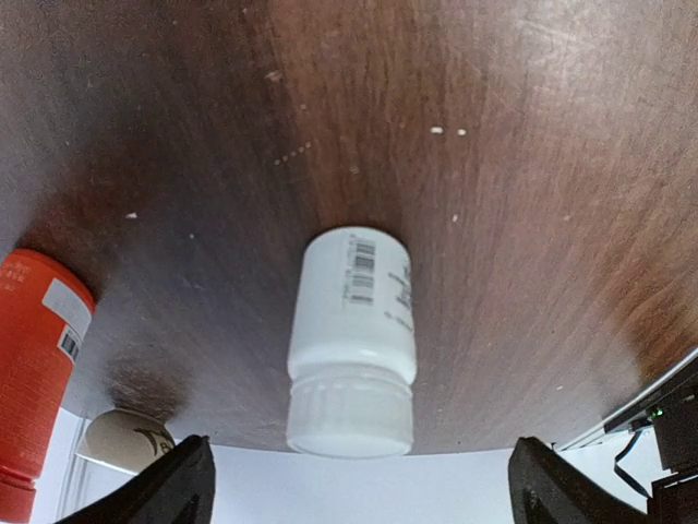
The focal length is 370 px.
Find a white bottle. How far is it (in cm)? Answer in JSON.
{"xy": [352, 360], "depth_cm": 8.1}
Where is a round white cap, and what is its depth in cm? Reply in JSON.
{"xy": [350, 412], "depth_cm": 7.4}
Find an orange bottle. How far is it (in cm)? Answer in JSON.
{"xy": [47, 306], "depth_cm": 11.0}
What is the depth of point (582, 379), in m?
0.20
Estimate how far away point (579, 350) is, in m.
0.17
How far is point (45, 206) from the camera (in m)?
0.10
